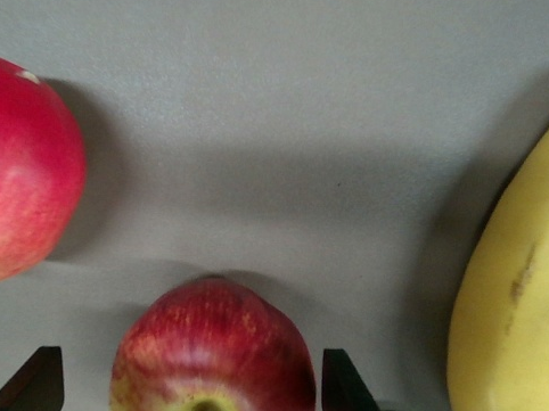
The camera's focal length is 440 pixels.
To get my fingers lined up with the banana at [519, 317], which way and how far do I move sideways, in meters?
0.116 right
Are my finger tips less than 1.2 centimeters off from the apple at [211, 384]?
No
